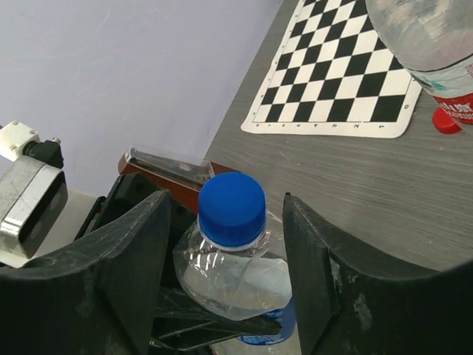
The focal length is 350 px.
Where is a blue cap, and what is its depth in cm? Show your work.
Pixel: (230, 194)
Edges: (231, 173), (231, 246)
Span in the image = 246 − 173 = 73 px
Actual span ≈ 3.2 cm
Depth = focal length × actual span ÷ span in the image = 350 × 3.2 ÷ 73 = 15.3 cm
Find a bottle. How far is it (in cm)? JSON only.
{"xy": [429, 9], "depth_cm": 21.0}
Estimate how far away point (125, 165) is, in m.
0.489
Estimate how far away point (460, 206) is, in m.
0.309
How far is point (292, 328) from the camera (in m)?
0.230
